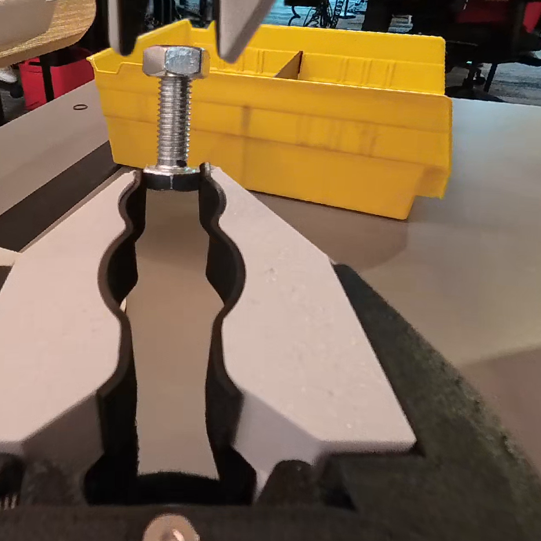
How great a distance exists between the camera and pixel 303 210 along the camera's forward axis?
39.3 cm

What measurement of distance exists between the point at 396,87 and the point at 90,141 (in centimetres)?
33.1

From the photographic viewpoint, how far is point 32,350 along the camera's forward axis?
71 mm

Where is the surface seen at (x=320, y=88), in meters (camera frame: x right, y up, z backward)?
(0.031, 0.130, -0.332)

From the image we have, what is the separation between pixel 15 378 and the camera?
6.7 centimetres

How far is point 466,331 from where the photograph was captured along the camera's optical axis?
302 mm

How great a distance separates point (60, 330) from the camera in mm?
75

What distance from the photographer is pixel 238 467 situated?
0.694 feet

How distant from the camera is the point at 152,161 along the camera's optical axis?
410 millimetres

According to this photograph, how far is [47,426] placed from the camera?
6.2 cm

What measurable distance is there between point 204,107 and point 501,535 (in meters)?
0.35

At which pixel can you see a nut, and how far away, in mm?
(169, 179), 126 mm

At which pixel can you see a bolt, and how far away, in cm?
(173, 114), 12.3 cm

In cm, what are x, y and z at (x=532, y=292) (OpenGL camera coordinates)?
(15.8, -1.0, -34.0)

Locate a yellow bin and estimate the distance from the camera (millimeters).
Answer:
(280, 123), 357 millimeters
